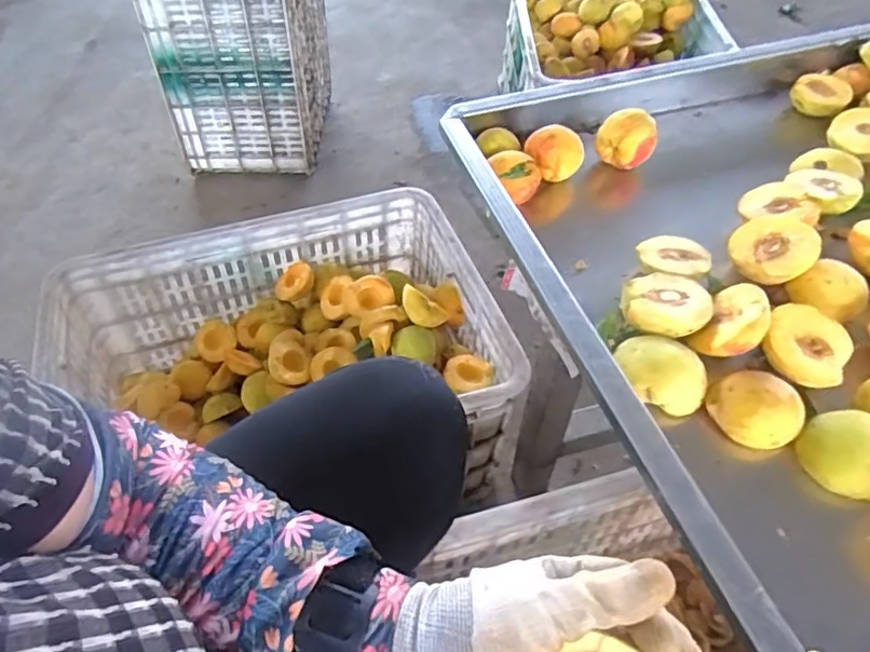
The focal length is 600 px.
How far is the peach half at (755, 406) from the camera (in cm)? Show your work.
Opposite edges: (705, 410), (806, 410)
Actual span ≈ 7.3 cm
Span in the image = 806 - 705 = 101 px
Distance = focal length · actual span / span in the image = 600 · 7.3 / 101 = 43.4 cm
